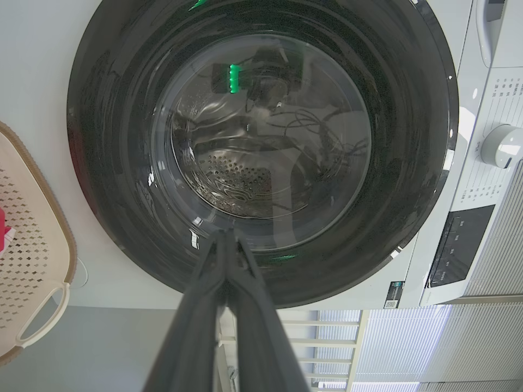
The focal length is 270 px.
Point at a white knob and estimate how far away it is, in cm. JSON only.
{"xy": [506, 143], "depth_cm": 29.0}
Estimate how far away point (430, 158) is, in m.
0.288
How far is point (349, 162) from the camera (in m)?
0.342
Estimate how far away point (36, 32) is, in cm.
29.9
